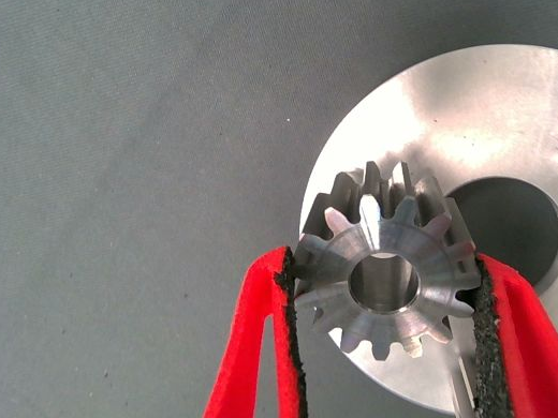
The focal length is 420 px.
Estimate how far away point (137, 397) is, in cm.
17.6
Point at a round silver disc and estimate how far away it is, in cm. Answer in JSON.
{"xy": [475, 113], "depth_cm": 13.7}
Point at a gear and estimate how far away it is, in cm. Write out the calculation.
Location: (382, 278)
Edges: (296, 263), (473, 259)
Apparent span = sqrt((473 - 296)^2 + (263 - 259)^2) = 177 px
Physical span: about 3.9 cm
Distance from the camera = focal length * physical span / apparent span = 420 * 3.9 / 177 = 9.3 cm
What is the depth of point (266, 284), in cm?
8.5
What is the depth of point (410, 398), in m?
0.159
